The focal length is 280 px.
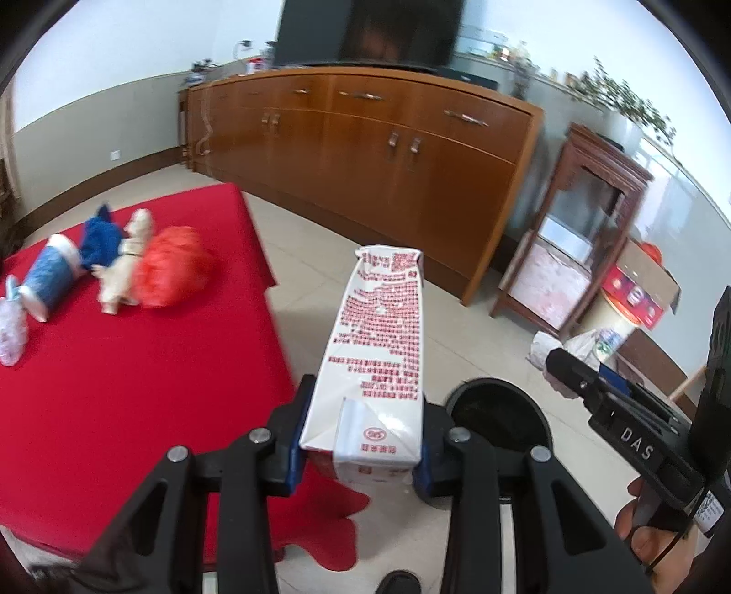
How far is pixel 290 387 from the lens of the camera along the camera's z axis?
18.8cm

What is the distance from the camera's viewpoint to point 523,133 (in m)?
0.584

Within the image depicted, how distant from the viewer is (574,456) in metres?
0.582

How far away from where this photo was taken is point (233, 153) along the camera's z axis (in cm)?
140.8

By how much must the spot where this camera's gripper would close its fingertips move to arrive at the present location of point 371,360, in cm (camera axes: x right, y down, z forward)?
(0.6, -1.7, -3.1)

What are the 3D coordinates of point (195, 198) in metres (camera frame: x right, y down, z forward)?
(-0.276, -0.193, 0.391)

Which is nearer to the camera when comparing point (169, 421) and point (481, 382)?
point (169, 421)

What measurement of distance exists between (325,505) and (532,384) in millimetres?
894

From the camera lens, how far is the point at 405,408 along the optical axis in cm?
8.7

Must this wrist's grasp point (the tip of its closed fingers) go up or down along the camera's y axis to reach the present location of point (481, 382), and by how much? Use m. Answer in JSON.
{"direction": "down", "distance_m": 0.097}

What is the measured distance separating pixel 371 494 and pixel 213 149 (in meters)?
2.094

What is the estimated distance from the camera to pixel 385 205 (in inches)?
40.18

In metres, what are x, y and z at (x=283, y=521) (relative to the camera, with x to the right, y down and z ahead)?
(-0.041, 0.117, 0.119)

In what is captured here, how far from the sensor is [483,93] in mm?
583

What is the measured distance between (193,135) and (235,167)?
70.8cm

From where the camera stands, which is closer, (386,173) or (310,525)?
(310,525)

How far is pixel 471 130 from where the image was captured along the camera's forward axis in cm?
67.9

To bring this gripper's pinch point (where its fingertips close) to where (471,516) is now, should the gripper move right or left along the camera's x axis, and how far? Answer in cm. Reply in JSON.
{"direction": "right", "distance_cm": 2.5}

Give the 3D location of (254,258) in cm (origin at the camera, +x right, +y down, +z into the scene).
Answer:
(-11.5, -5.9, 29.5)

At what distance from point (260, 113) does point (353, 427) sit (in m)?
1.568

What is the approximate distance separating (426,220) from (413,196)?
0.100 metres

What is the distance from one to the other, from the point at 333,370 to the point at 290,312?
31.12 inches

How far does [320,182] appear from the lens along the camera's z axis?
3.771 ft

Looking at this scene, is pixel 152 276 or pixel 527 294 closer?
pixel 152 276

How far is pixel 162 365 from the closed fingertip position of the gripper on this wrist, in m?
0.152

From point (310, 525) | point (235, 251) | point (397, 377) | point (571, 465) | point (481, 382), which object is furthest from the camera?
point (571, 465)

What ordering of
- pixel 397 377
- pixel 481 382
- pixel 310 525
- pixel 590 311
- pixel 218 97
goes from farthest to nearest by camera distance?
pixel 218 97 → pixel 590 311 → pixel 481 382 → pixel 310 525 → pixel 397 377
